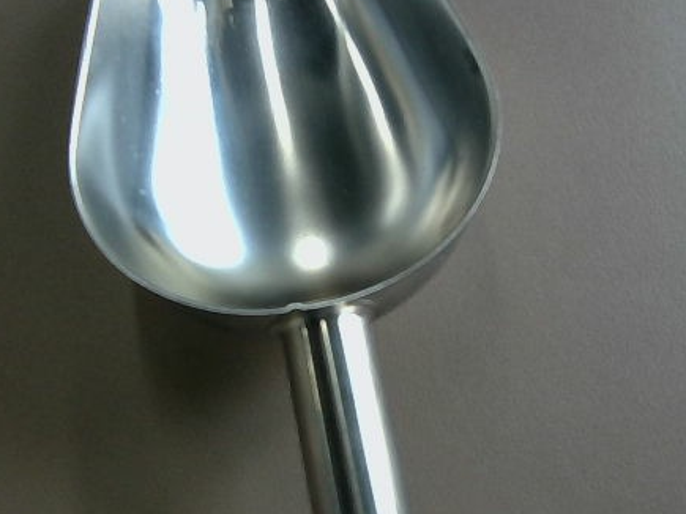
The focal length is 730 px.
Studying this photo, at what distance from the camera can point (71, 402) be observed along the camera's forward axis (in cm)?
19.0

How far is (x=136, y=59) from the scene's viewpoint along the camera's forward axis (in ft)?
0.608

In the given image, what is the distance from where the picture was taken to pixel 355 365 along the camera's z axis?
0.474ft

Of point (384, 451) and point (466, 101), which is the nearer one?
point (384, 451)

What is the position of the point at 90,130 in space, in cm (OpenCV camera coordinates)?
(-5.8, -2.9, 16.7)

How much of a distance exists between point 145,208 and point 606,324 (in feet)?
0.399

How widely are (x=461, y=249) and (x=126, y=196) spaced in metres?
0.089

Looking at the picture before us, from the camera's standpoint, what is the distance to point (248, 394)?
19.0 cm

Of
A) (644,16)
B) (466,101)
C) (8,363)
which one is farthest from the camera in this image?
(644,16)

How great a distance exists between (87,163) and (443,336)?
9.9cm

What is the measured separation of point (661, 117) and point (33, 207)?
0.589ft

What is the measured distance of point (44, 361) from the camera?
7.60 inches

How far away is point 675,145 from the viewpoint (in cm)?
20.6

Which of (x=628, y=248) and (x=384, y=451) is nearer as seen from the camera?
(x=384, y=451)

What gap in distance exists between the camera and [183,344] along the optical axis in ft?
0.635

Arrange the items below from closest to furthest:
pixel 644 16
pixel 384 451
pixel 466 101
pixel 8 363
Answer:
1. pixel 384 451
2. pixel 466 101
3. pixel 8 363
4. pixel 644 16

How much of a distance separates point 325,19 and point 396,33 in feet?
0.070

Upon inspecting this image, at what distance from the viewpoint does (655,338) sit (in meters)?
0.193

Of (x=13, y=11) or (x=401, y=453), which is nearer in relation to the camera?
(x=401, y=453)

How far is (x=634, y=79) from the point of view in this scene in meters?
0.211

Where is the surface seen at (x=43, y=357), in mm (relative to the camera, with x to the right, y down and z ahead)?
(-80, 27, 193)

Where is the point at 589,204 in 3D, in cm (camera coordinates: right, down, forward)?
(6.8, -1.5, 20.2)

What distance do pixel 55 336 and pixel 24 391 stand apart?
16mm
